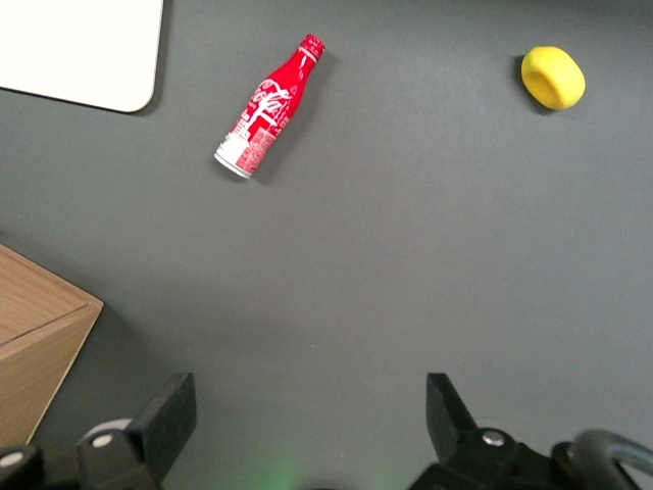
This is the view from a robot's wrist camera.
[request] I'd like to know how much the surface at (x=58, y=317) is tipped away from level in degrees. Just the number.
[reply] 90
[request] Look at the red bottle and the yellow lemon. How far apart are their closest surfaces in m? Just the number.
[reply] 0.246
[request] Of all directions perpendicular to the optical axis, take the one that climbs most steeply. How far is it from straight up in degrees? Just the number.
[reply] 81
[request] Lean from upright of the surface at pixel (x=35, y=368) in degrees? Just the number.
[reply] 1
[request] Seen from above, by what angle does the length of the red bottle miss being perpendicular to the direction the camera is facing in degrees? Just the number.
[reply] 55
